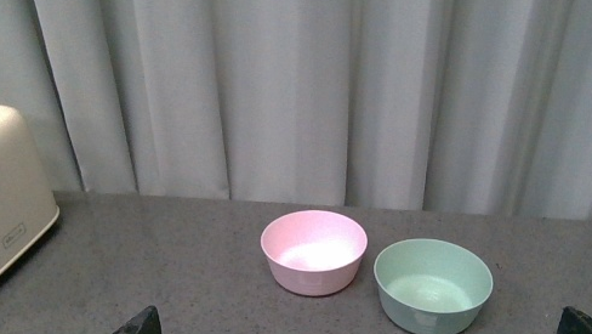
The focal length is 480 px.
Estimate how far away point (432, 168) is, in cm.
69.1
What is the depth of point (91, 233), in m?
0.64
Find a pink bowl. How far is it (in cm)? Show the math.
Location: (313, 248)
Opposite edges: (265, 253), (363, 253)
Span in pixels = 363 − 265 = 98 px
True span ≈ 11.2 cm
Depth = focal length × true span / span in pixels = 480 × 11.2 / 98 = 54.9 cm
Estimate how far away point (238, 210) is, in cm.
68.9
